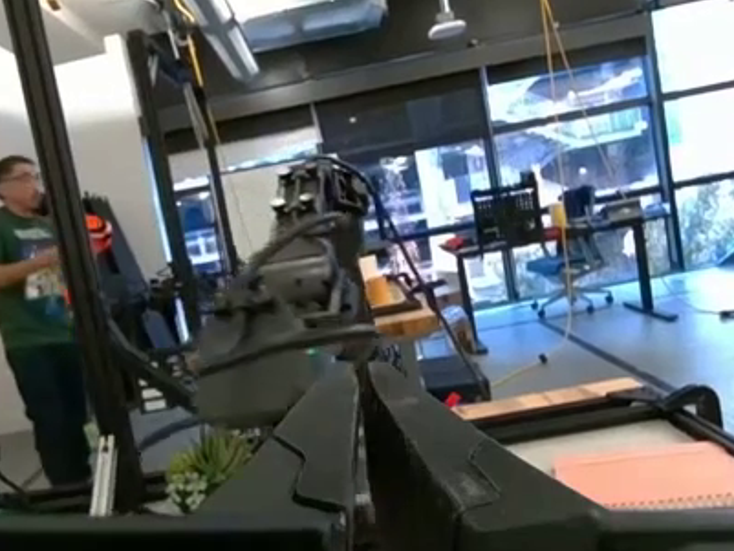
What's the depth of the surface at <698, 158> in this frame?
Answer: The camera is 191 in from the surface at <698, 158>.
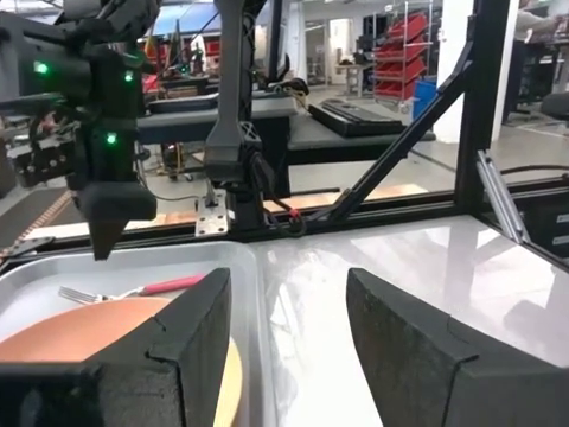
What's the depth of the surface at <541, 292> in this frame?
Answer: The camera is 17 in from the surface at <541, 292>.
